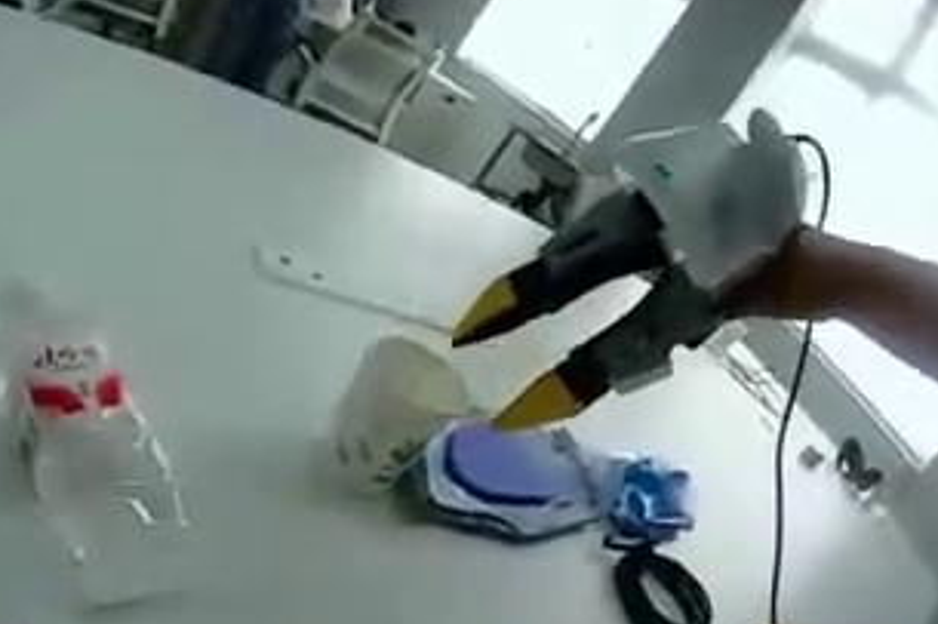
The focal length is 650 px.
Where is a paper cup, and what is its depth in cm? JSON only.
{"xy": [401, 398], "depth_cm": 35.2}
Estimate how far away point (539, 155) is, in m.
3.141
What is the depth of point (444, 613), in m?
0.348
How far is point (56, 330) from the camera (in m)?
0.274
